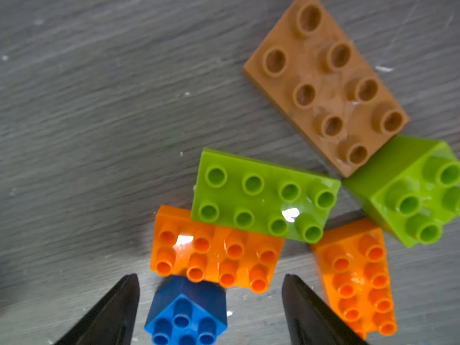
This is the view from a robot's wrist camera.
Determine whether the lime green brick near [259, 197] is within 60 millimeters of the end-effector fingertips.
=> yes
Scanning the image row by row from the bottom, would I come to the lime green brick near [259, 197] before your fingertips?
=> No.
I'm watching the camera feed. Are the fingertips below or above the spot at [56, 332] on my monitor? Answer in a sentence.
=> The fingertips appear above the spot at [56, 332] in the frame.
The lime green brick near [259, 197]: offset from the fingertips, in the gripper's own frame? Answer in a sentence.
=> In the end effector's own frame, reaching the lime green brick near [259, 197] takes a move of 18 millimeters right, 41 millimeters up and 9 millimeters forward.
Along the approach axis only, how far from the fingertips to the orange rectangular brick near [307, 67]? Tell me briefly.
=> Looks like 17 millimeters.
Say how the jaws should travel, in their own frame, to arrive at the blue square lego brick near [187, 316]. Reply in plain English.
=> 15 millimeters left, 11 millimeters down and 9 millimeters back in the gripper frame.
